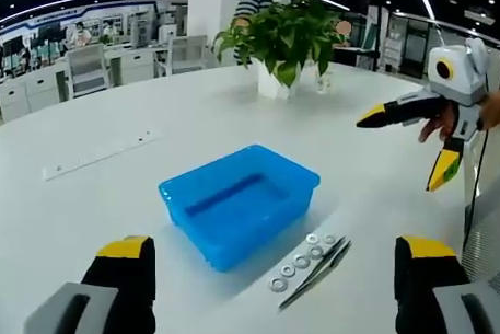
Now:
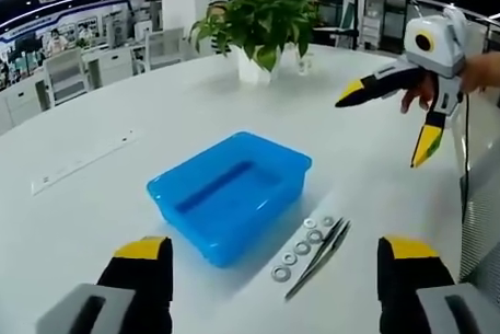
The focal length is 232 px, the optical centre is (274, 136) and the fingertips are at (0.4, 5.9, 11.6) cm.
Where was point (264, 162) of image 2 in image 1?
[274, 176]
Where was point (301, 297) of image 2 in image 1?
[296, 308]
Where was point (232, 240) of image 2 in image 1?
[235, 247]
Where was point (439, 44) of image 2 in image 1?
[458, 72]
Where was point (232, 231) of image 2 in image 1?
[237, 238]
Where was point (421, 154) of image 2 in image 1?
[437, 178]
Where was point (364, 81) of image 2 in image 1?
[387, 106]
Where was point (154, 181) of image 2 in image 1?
[167, 183]
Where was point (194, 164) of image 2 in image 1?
[207, 171]
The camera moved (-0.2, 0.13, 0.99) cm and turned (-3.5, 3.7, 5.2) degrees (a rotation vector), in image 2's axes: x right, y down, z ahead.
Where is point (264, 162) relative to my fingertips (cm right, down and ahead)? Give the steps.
In image 1: (274, 176)
Lens distortion: small
Without the rotation = (274, 176) rotated by (3.5, -3.7, -5.2) degrees = (262, 162)
Parallax in x = 262 - 264 = -2 px, too small to triangulate
Depth: about 33.3 cm
Right of the camera = (x - centre x) * depth / focal length = (264 - 274) * 33.3 / 232 = -1.4 cm
Down from the camera = (y - centre y) * depth / focal length = (162 - 136) * 33.3 / 232 = 3.7 cm
From the fingertips = (right, down, depth) - fingertips = (-1.4, 3.7, 33.3) - (0.4, 5.9, 11.6) = (-1.8, -2.2, 21.7) cm
Is that point where the fingertips would close? no
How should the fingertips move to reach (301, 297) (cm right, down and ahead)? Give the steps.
In image 1: (296, 308)
Lens distortion: too large to triangulate
Depth: about 17.6 cm
Right of the camera: about 2.6 cm
Down from the camera: about 14.8 cm
From the fingertips = (right, down, depth) - fingertips = (2.6, 14.8, 17.6) - (0.4, 5.9, 11.6) = (2.2, 8.9, 6.0) cm
Is that point where the fingertips would close? no
